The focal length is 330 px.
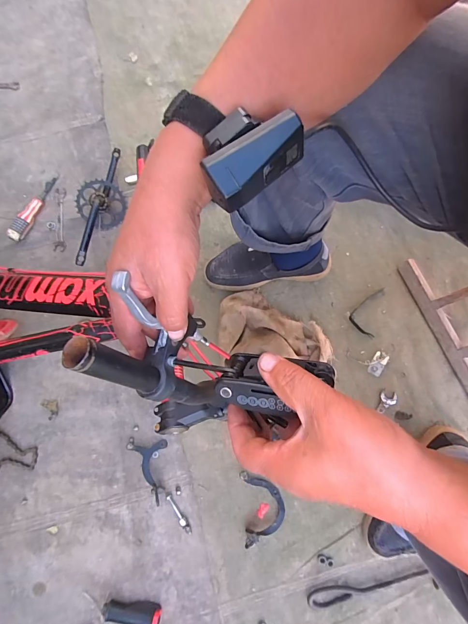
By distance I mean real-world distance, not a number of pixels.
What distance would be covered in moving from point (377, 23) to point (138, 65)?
2.867ft

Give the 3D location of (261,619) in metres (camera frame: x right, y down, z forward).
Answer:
(0.051, 0.564, 0.604)

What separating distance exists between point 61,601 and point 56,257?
0.683 metres

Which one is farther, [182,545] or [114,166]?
[114,166]

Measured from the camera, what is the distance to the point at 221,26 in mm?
895

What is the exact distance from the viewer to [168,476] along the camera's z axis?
25.81 inches

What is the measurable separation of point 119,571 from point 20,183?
86.3 cm

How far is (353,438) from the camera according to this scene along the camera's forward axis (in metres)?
0.195

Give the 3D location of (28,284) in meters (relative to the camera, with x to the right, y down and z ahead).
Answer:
(-0.380, -0.051, 0.610)

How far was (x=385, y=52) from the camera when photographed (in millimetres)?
224

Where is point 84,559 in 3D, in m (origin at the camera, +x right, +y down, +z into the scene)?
(-0.282, 0.466, 0.621)

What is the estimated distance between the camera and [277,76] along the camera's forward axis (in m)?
0.216

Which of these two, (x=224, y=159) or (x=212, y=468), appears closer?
(x=224, y=159)

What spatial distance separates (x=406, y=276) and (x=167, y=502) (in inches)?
26.78

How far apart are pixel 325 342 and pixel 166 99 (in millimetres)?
746

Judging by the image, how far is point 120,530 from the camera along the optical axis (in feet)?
2.078

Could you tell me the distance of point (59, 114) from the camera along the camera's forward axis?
85.1 centimetres

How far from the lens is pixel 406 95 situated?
0.273 m

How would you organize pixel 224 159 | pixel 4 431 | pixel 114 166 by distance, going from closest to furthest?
pixel 224 159, pixel 4 431, pixel 114 166

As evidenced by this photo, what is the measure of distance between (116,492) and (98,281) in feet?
1.357

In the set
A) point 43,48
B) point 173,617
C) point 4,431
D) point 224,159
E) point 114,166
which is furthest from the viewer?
point 43,48

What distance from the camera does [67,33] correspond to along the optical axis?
90.3 centimetres

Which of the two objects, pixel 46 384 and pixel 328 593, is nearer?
pixel 328 593
